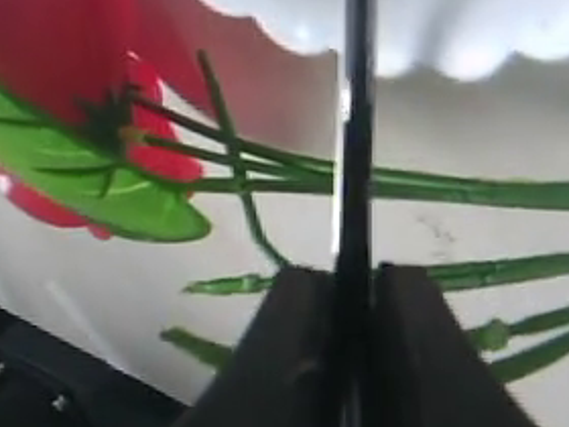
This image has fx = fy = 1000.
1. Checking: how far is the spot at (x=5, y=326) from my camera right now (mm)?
671 mm
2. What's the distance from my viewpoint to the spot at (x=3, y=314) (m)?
0.678 m
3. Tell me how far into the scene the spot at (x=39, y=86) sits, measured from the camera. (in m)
0.236 m
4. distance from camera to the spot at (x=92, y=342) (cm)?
58.2 cm
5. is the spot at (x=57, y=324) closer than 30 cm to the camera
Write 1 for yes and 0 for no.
0
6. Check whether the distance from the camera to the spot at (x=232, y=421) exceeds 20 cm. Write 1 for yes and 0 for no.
0
